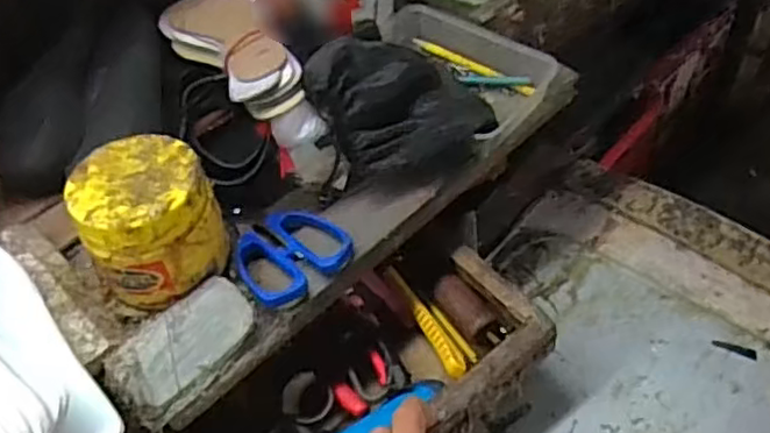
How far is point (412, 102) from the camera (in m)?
0.56
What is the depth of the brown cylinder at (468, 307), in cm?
63.0
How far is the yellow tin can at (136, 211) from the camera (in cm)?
54.3
